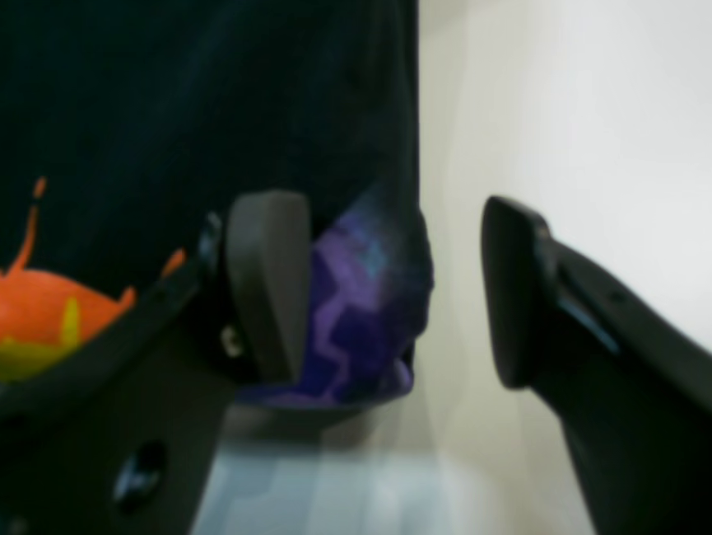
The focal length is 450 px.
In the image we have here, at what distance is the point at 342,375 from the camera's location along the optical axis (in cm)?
11.4

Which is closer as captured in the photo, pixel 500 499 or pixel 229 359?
pixel 229 359

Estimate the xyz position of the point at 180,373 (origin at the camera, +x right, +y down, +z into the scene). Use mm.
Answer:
(-29, 17, 78)

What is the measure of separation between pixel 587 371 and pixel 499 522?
0.11 m

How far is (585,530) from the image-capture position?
149 mm

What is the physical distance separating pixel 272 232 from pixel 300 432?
0.339 ft

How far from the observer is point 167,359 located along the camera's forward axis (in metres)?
0.07

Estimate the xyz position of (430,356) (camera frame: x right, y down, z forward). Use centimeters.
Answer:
(2.8, 3.3, 16.4)

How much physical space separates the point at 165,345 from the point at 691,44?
0.695 ft

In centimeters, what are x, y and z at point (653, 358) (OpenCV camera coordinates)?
(4.0, 1.2, 5.8)

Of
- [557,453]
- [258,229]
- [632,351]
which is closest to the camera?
[632,351]

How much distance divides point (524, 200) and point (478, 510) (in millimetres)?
113

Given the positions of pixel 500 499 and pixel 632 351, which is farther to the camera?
pixel 500 499

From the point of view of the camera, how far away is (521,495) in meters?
0.15

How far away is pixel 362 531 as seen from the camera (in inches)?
6.29

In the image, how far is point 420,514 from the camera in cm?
15.8

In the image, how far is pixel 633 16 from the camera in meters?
0.17

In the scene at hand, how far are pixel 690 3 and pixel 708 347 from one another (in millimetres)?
136

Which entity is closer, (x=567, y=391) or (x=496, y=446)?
(x=567, y=391)

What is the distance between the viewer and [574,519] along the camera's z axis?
0.15 m

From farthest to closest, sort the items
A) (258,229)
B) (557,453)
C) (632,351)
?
(557,453) > (258,229) > (632,351)

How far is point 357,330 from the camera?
11.2 cm

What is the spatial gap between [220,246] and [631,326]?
71 mm
